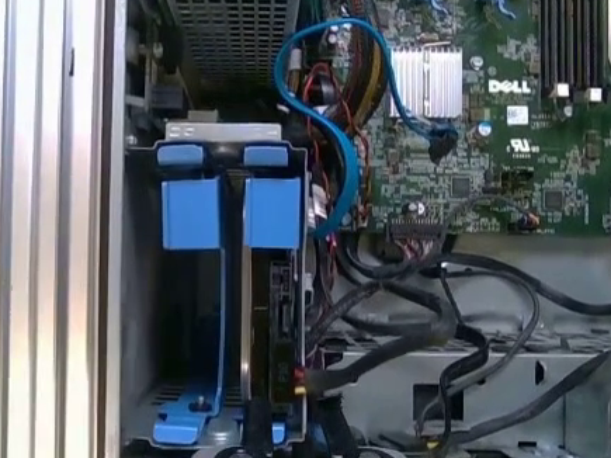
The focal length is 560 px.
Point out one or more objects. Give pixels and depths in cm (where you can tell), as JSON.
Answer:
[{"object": "blue cable", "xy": [351, 170]}, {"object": "disk", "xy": [280, 316], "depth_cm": 21.3}]

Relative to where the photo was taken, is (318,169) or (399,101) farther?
(399,101)

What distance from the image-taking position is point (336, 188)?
0.286 metres

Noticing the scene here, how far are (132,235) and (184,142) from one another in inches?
1.61

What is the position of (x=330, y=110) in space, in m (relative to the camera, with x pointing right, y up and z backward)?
(0.013, 0.063, -0.302)

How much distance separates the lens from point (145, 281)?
0.242m

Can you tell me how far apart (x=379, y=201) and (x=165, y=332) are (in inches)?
6.06

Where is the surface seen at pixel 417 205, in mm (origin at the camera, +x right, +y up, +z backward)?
(69, 14, -356)

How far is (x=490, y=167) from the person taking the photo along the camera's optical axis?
0.363 meters

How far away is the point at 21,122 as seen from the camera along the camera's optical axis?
13.61 inches

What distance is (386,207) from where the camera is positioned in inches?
13.94

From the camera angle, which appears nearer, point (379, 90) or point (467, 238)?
point (379, 90)

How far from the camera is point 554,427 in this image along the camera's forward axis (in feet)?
0.894

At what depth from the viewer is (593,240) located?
1.241 feet

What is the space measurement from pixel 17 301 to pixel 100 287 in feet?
0.177

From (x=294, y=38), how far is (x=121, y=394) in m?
0.166

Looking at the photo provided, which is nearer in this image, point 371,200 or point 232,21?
point 232,21

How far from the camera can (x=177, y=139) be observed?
21.0 centimetres
